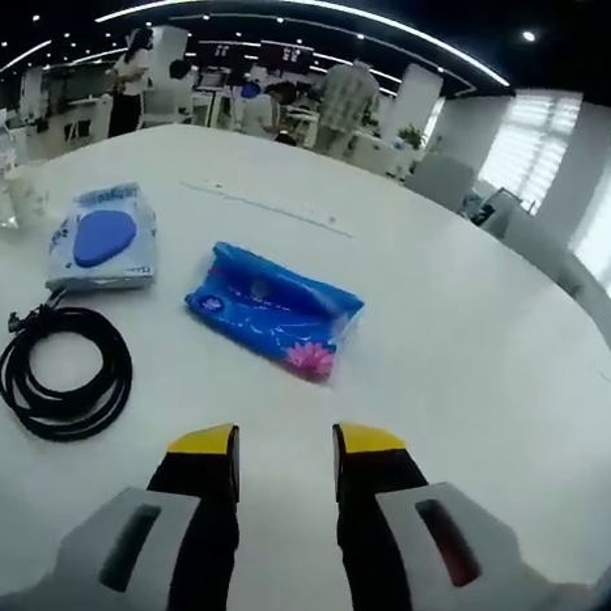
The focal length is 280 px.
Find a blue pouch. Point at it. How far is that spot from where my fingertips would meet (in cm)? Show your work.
Where the fingertips would meet: at (307, 422), depth ≈ 12.8 cm
Blue pouch: at (289, 317), depth ≈ 22.5 cm
Ahead = object depth - fingertip depth = 22.5 - 12.8 = 9.7 cm
Right of the fingertips ≈ -0.7 cm
Down from the fingertips ≈ -4.9 cm
Straight-line distance = √(ahead² + right² + down²) = √(9.7² + (-0.7)² + (-4.9)²) = 10.9 cm
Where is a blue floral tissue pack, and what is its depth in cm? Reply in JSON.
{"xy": [104, 247], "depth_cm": 23.6}
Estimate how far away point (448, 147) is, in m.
3.779
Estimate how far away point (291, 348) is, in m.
0.208
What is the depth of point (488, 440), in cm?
19.0
